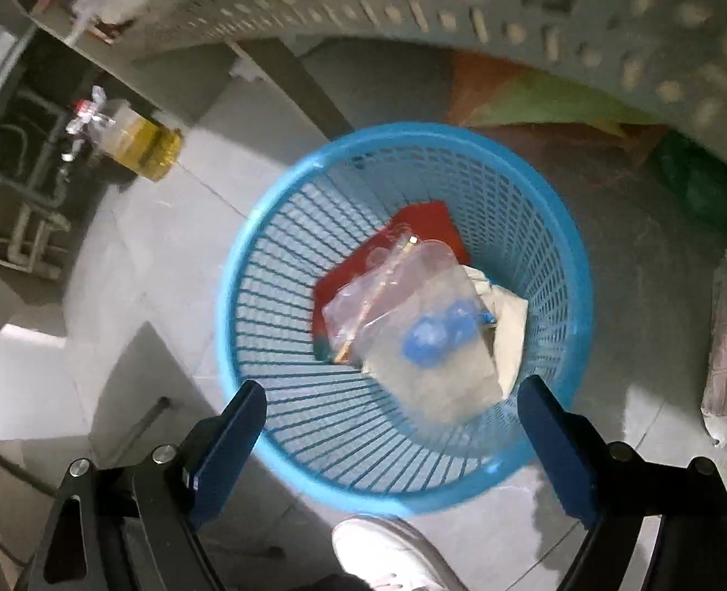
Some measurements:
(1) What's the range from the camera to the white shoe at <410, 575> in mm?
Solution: 275 mm
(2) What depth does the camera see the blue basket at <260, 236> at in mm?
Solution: 250 mm
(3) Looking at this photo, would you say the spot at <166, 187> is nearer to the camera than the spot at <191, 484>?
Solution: no
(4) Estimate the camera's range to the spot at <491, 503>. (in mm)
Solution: 303 mm
